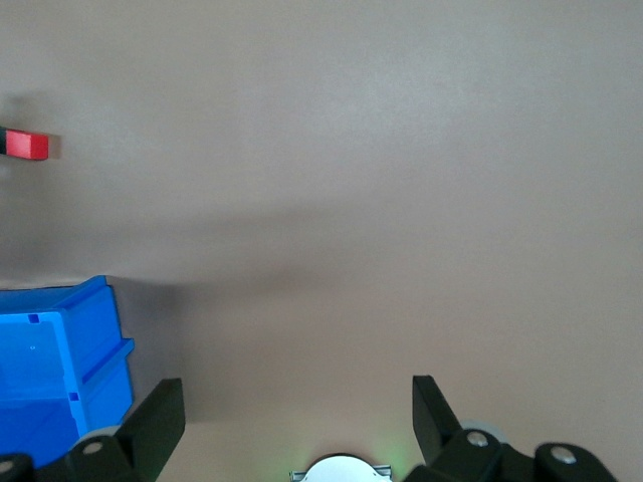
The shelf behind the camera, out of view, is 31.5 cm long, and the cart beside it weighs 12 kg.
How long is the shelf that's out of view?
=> The shelf is 31.5 cm long.
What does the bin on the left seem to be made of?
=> Molded plastic
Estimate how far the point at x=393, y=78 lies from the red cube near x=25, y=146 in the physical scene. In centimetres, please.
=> 53.3cm.
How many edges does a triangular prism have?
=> A triangular prism has nine edges.
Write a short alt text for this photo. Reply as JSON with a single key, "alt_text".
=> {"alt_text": "A blue bin and a red-ended object at the left of a plain greyish-beige surface, with black gripper parts along the bottom edge."}
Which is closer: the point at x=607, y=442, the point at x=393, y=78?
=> The point at x=393, y=78.
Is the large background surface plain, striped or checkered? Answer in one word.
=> Plain
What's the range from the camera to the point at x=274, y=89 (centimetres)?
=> 56.0cm.
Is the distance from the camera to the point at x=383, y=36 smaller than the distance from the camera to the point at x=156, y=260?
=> Yes.
